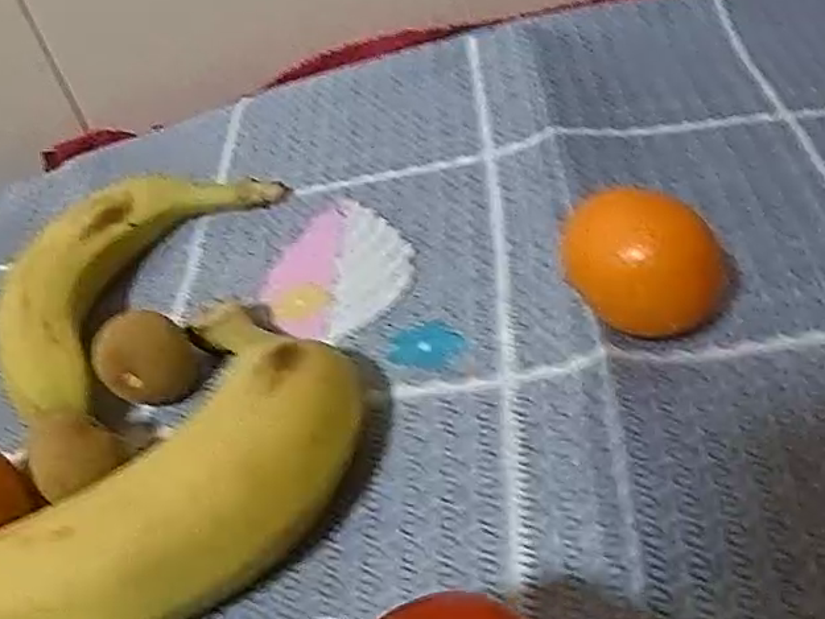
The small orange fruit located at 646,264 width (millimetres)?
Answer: 40 mm
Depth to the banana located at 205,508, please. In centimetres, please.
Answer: 16.2 cm
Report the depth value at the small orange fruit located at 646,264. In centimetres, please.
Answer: 17.5 cm
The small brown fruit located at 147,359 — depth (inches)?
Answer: 8.4 in
